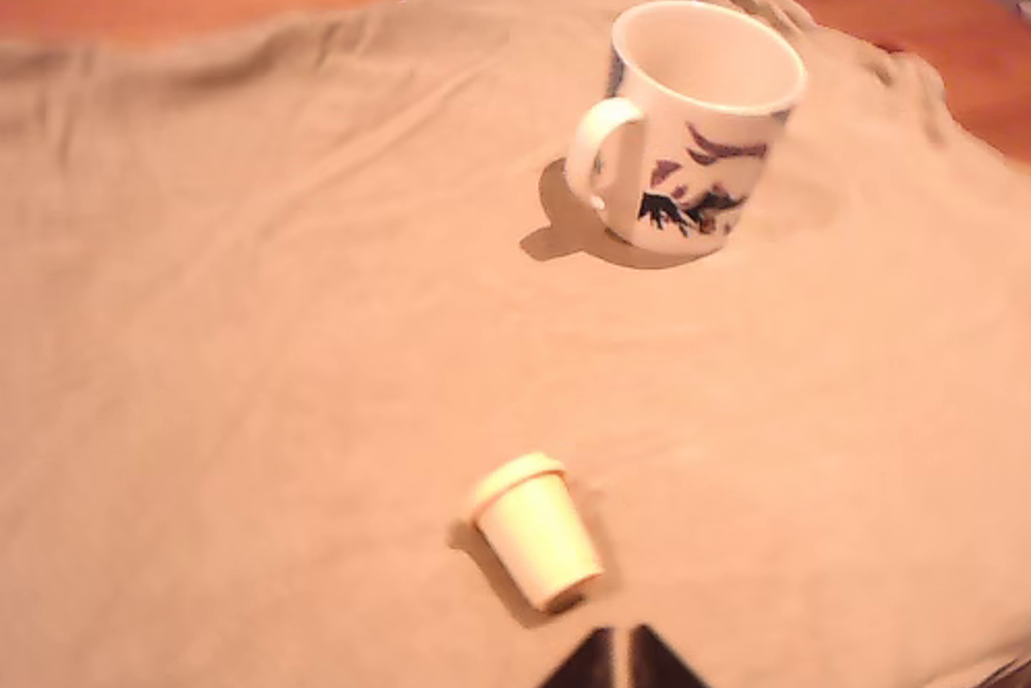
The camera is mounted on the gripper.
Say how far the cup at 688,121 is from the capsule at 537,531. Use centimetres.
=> 18 centimetres
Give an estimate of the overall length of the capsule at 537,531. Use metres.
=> 0.05 metres
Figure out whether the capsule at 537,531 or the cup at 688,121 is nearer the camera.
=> the capsule
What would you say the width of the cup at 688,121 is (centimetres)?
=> 7 centimetres
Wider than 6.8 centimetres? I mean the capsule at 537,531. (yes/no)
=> no
